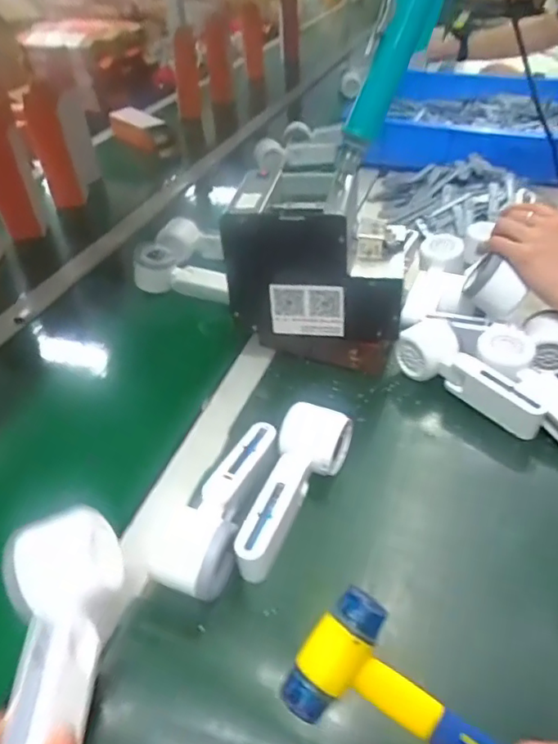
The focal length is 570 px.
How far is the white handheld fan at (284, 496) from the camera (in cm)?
47.6
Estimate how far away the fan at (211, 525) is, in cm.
46.9
